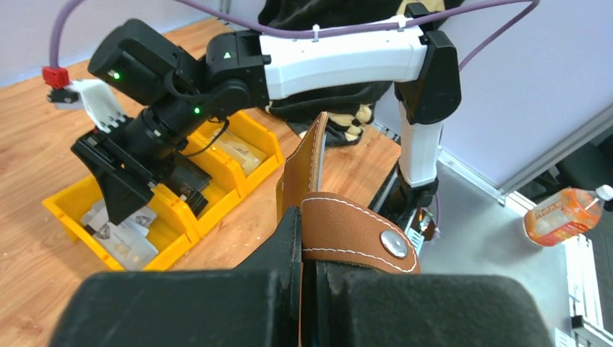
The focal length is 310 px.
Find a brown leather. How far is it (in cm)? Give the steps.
Location: (343, 228)
Edges: (302, 223), (408, 240)
Size in the image = √((408 − 302)² + (240 − 223)²) = 107 px
True size ≈ 3.3 cm
Depth = focal length × true size / size in the image = 310 × 3.3 / 107 = 9.6 cm
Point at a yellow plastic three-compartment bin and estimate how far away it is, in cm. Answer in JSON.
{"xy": [177, 229], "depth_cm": 51.1}
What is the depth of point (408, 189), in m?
0.603
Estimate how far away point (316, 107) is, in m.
0.744
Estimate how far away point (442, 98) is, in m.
0.381
